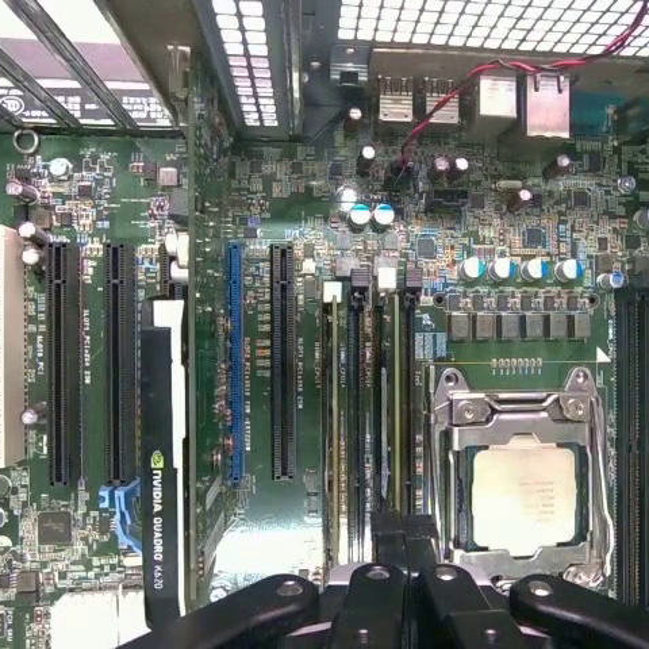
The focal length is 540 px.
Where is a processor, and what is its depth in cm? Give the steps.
Pixel: (522, 492)
Edges: (524, 436), (524, 556)
Size in pixels = 556 − 436 = 120 px
Physical size ≈ 4.9 cm
Depth = focal length × physical size / size in pixels = 540 × 4.9 / 120 = 22.1 cm
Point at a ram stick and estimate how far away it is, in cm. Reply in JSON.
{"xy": [395, 407], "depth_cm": 21.2}
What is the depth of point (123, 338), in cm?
20.1
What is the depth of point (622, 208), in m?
0.228
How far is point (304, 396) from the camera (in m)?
0.212
